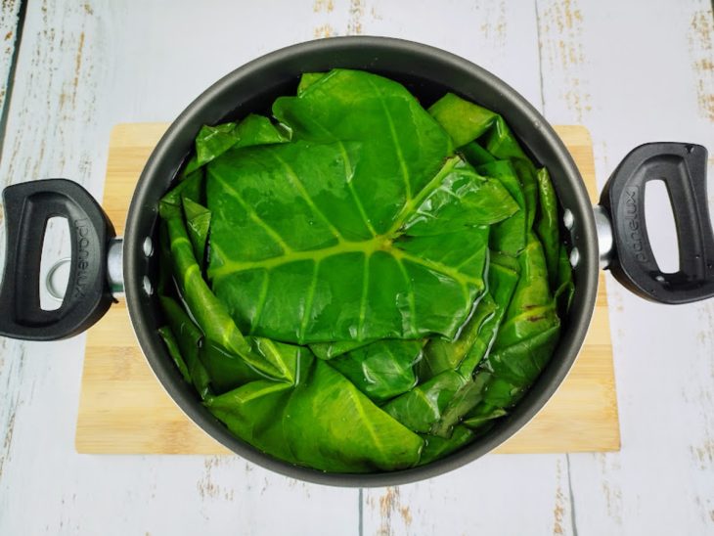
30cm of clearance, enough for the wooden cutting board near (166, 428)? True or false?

True.

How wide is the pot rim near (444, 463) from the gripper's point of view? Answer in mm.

234mm.

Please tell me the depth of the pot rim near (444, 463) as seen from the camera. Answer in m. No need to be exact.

0.50m.

